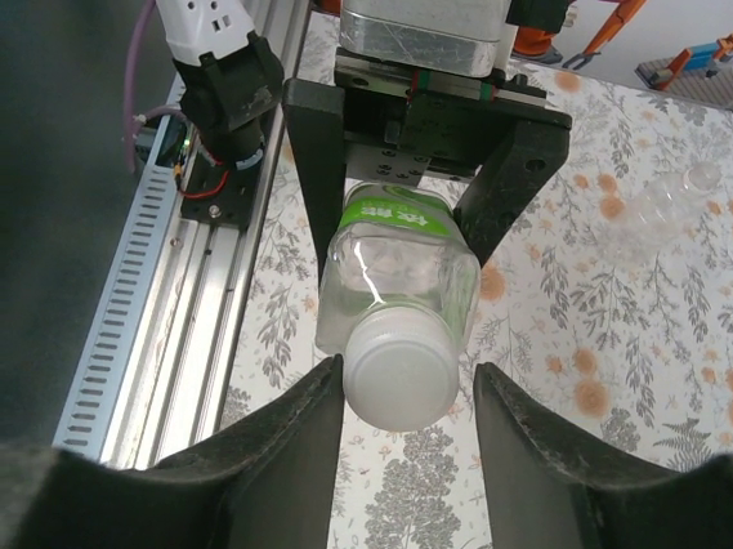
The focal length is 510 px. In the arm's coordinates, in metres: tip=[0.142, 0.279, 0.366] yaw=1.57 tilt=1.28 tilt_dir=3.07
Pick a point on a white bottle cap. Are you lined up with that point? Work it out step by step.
White bottle cap: at (402, 353)
Spot straight below the gripper: (408, 372)
Gap right in the picture ≈ -0.004 m
Gap up in the picture ≈ 0.002 m
Picture right, in the arm's axes = (cos(yaw), sin(yaw)) = (cos(1.57), sin(1.57)) = (0.001, 1.000)
Picture up, in the arm's axes = (-sin(yaw), cos(yaw)) = (-1.000, 0.001)
Move = gap right × picture right + gap up × picture up = -0.004 × (0.001, 1.000) + 0.002 × (-1.000, 0.001) = (-0.002, -0.004) m
New position = tip + move = (0.142, 0.279) + (-0.002, -0.004) = (0.140, 0.275) m
Length of the move = √((-0.002)² + (-0.004)²) = 0.004 m
Lined up (within 0.02 m)? 0.004 < 0.02, so yes
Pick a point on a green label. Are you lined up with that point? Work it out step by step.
Green label: at (367, 209)
Spot straight below the gripper: (408, 372)
Gap right in the picture ≈ -0.012 m
Gap up in the picture ≈ 0.070 m
Picture right, in the arm's axes = (cos(yaw), sin(yaw)) = (cos(1.57), sin(1.57)) = (0.001, 1.000)
Picture up, in the arm's axes = (-sin(yaw), cos(yaw)) = (-1.000, 0.001)
Move = gap right × picture right + gap up × picture up = -0.012 × (0.001, 1.000) + 0.070 × (-1.000, 0.001) = (-0.070, -0.012) m
New position = tip + move = (0.142, 0.279) + (-0.070, -0.012) = (0.072, 0.267) m
Length of the move = √((-0.070)² + (-0.012)²) = 0.071 m
Lined up (within 0.02 m)? 0.071 ≥ 0.02, so no
